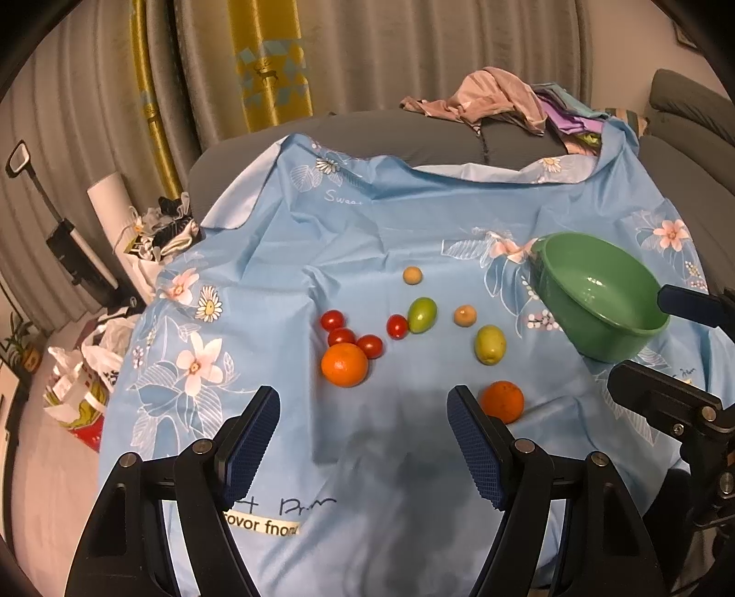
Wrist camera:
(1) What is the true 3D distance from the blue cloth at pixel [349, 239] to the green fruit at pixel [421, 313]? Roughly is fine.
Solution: Roughly 19 centimetres
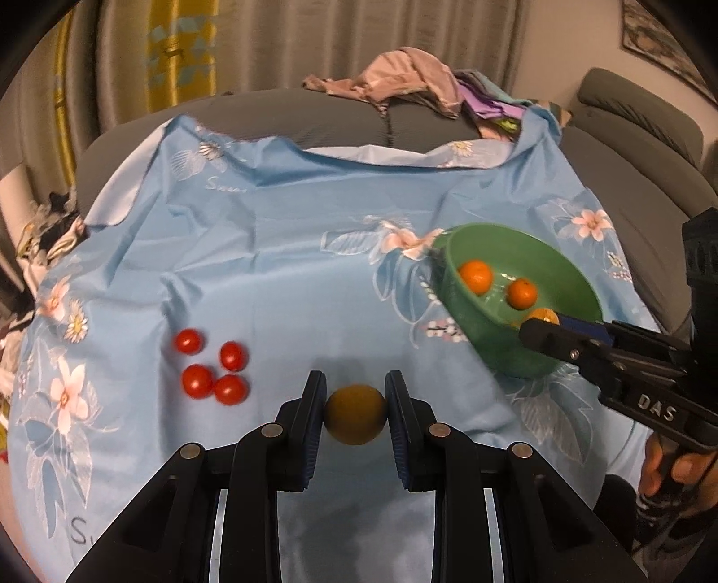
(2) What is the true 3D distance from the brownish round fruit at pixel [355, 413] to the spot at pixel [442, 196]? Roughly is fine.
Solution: Roughly 53 centimetres
